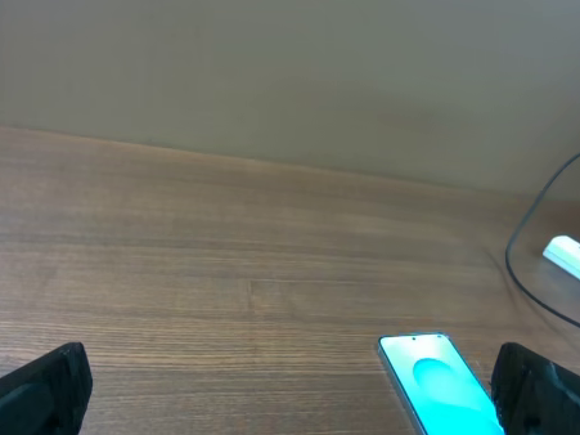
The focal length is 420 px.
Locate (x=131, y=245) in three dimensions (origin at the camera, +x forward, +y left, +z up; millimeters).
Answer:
(394, 149, -26)

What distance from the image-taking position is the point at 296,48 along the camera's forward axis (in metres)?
0.553

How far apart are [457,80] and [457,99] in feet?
0.098

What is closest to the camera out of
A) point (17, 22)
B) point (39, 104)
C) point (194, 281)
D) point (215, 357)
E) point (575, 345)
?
point (215, 357)

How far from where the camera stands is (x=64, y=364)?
85mm

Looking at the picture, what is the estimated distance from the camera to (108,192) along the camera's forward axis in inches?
18.22

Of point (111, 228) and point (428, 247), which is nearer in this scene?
point (111, 228)

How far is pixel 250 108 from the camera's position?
0.587 metres

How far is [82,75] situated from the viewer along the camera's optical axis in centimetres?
53.1

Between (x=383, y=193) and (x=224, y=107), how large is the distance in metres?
0.261

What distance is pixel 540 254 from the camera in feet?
1.825

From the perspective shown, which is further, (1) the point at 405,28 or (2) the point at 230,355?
(1) the point at 405,28

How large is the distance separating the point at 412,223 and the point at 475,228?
104 millimetres

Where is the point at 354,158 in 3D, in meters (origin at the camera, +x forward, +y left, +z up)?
(0.653, -0.101, 0.092)

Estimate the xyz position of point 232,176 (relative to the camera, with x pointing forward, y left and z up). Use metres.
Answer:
(0.557, 0.077, 0.054)

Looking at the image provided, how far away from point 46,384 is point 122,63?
533mm

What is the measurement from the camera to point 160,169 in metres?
0.536

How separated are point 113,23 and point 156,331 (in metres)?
0.391

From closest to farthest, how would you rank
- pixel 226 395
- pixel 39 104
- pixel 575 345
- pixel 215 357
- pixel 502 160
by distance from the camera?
pixel 226 395, pixel 215 357, pixel 575 345, pixel 39 104, pixel 502 160

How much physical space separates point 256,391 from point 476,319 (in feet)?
0.784

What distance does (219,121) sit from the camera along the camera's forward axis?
0.590 m

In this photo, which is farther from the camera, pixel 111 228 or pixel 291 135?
pixel 291 135

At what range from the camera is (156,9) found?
0.504 meters
